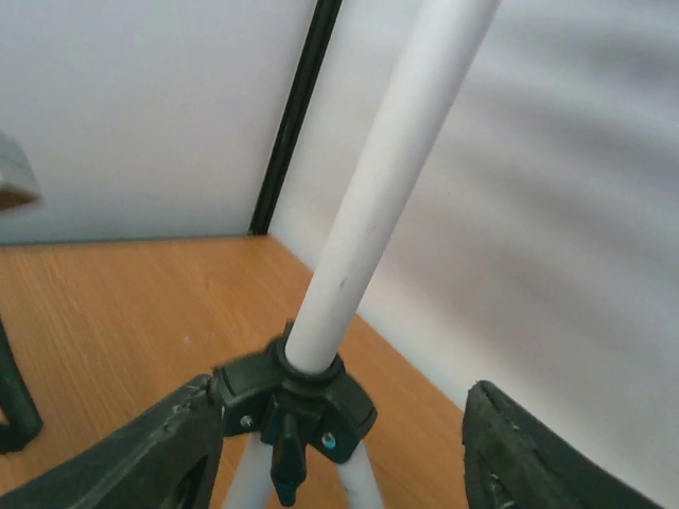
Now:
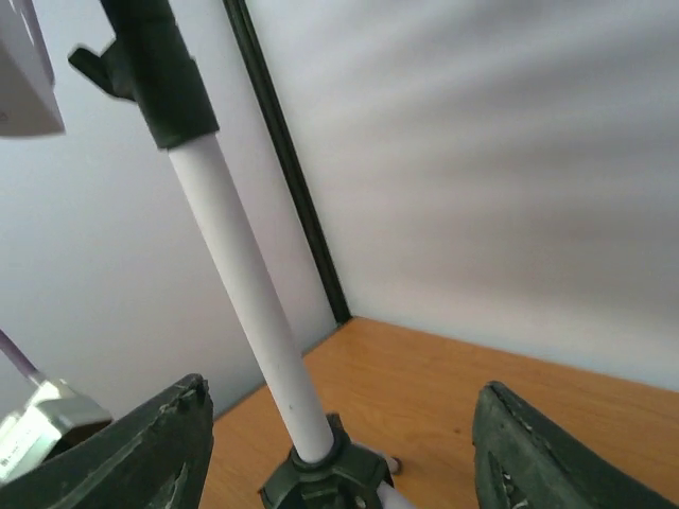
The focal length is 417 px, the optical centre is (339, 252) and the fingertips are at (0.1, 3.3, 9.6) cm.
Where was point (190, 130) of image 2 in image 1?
out of view
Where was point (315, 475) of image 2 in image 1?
[300, 388]
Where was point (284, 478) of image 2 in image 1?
[259, 372]
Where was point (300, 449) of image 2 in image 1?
[294, 351]
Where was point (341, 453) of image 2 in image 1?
[335, 379]
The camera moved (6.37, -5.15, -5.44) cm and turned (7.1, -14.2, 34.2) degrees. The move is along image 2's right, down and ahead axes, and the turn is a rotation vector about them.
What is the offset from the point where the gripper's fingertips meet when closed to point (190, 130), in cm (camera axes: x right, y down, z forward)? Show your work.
Same point in image 1: out of view, so can't triangulate
Depth ≈ 15.8 cm
Right of the camera = (x - centre x) × depth / focal length = (190 - 339) × 15.8 / 417 = -5.6 cm
Down from the camera = (y - centre y) × depth / focal length = (130 - 252) × 15.8 / 417 = -4.6 cm
Offset = (right, down, depth) - fingertips = (-5.6, -4.6, 15.8) - (0.1, 3.3, 9.6) = (-5.7, -7.9, 6.2) cm
Between the fingers? no
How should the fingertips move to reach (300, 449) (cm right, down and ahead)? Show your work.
Same point in image 1: (294, 351)
Lens distortion: small
Corrected for the turn = (294, 351) rotated by (-7.1, 14.2, -34.2) degrees = (476, 385)
Shift in x = 476 - 300 = 176 px
Pixels from centre = 476 - 339 = 137 px
Depth = (focal length × move right - pixels from centre × move ahead) / shift = (417 × 6.37 - 137 × (-5.44)) / 176 = (2656.29 - (-745.28)) / 176 = 3401.57 / 176 = 19.3 cm
Right of the camera = (x - centre x) × depth / focal length = (300 - 339) × 19.3 / 417 = -1.8 cm
Down from the camera = (y - centre y) × depth / focal length = (449 - 252) × 19.3 / 417 = 9.1 cm
Offset = (right, down, depth) - fingertips = (-1.8, 9.1, 19.3) - (0.1, 3.3, 9.6) = (-1.9, 5.8, 9.7) cm
Between the fingers? no
